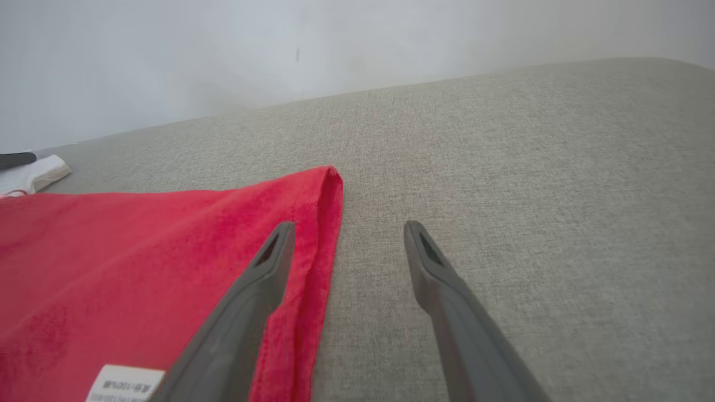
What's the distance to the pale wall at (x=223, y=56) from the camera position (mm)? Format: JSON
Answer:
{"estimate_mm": 391}
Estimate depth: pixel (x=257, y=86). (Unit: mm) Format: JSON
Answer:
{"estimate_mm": 423}
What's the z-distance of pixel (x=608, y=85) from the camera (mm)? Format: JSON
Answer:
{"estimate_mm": 209}
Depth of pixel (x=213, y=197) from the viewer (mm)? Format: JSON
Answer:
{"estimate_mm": 172}
